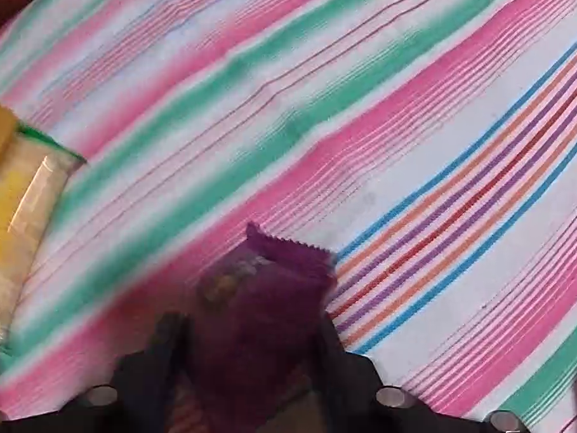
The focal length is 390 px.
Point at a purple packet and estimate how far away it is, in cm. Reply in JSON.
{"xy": [259, 315], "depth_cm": 10.0}
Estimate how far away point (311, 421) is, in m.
0.120
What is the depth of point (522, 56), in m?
0.139
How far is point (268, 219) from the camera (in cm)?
15.0
